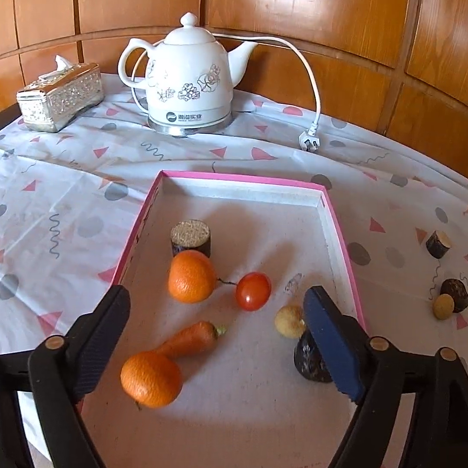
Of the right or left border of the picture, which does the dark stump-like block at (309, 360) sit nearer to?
Right.
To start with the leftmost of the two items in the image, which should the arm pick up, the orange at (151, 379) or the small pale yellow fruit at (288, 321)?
The orange.
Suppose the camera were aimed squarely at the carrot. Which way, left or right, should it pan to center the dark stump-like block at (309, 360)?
Right.
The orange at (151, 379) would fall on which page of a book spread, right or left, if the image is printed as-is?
Left.
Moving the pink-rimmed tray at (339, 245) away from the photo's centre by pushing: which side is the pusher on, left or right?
Left.
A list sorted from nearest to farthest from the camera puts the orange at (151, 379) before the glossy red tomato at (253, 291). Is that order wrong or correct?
Correct.
